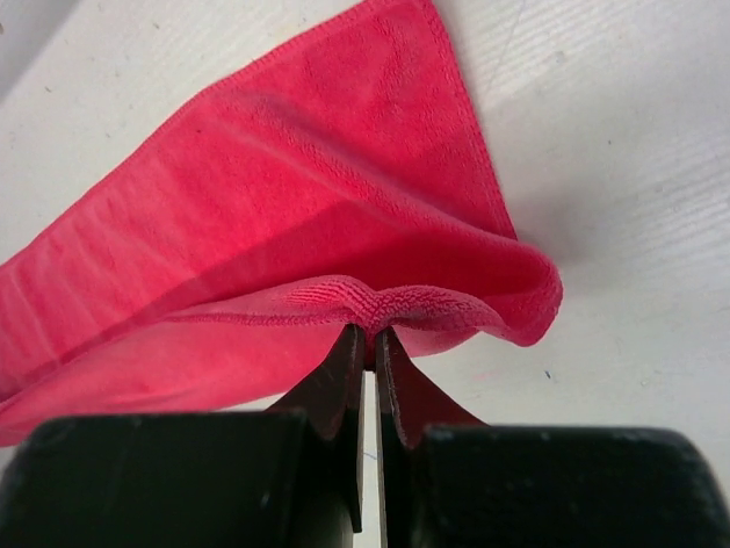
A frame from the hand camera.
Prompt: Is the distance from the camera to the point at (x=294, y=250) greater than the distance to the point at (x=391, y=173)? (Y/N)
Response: Y

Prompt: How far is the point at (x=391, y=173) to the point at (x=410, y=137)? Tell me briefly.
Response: The distance from the point at (x=391, y=173) to the point at (x=410, y=137) is 0.019 metres.

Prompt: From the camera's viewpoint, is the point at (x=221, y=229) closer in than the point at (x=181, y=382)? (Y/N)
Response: Y

